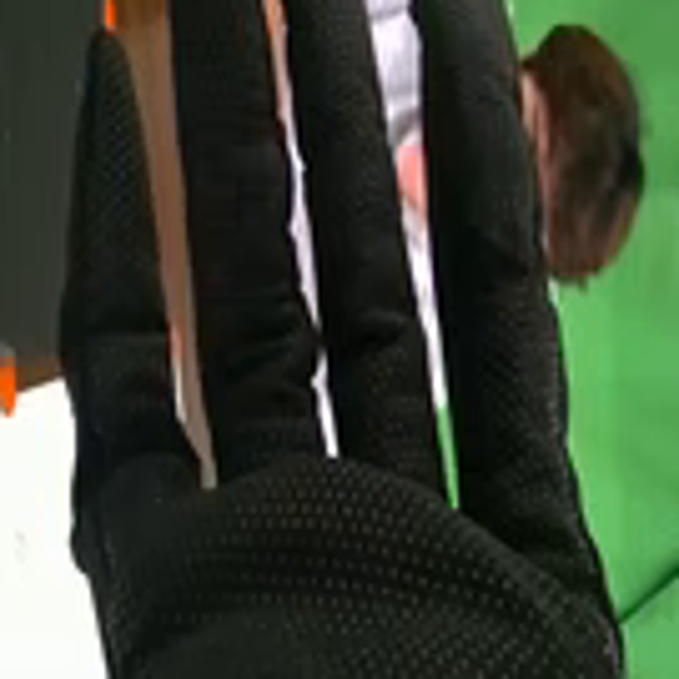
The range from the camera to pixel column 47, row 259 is 10.5 inches.
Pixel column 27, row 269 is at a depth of 9.9 inches.
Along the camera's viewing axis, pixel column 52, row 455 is 10.2 inches out.
